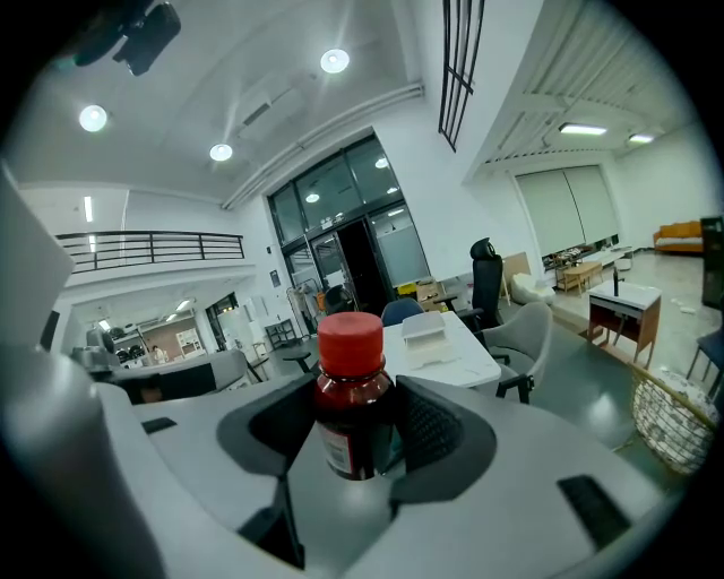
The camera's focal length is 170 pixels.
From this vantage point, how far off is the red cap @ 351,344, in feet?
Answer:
0.4 ft
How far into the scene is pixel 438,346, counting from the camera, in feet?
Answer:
2.1 ft
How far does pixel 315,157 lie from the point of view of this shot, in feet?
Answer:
11.8 ft
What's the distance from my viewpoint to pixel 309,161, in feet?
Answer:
12.0 ft
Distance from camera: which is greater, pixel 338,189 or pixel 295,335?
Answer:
Pixel 295,335
